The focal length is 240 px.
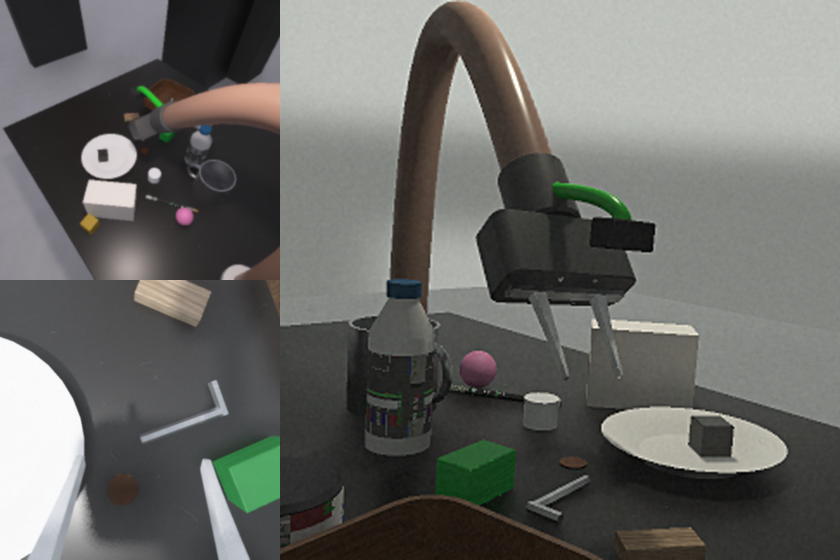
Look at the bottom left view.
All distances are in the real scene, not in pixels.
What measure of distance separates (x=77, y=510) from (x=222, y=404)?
5.48 inches

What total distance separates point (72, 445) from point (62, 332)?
9.0cm

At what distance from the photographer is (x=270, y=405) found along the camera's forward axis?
19.4cm

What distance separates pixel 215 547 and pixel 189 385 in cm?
13.1

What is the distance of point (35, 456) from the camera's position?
0.179m

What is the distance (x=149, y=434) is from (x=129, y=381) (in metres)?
0.045

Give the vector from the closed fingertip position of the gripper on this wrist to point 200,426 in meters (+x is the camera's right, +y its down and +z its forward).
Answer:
(0.047, -0.012, 0.089)

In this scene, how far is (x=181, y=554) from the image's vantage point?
0.610ft

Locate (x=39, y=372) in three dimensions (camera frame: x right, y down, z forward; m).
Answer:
(-0.071, -0.033, 0.168)

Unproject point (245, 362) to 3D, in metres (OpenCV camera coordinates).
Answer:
(0.087, -0.048, 0.194)

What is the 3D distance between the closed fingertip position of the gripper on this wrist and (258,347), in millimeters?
156

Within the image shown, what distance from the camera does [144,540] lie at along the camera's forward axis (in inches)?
7.28

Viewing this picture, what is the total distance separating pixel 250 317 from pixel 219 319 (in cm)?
2.6

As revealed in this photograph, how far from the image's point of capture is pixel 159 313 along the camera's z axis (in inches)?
7.55

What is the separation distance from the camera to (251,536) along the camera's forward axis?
0.189 meters

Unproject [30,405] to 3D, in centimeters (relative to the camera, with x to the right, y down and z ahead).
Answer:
(-8.2, -1.1, 17.8)

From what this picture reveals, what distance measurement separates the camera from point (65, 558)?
18.2 cm

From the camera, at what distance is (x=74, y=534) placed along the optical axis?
7.19 inches

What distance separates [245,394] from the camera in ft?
0.633

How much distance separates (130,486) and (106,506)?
24mm
